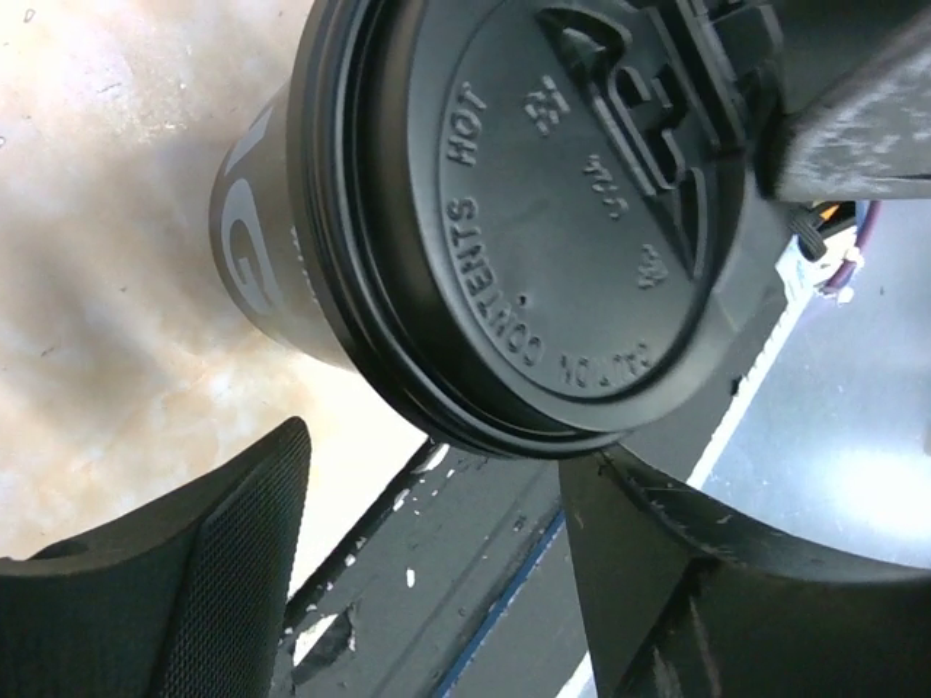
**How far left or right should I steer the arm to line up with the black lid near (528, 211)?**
12 millimetres right.

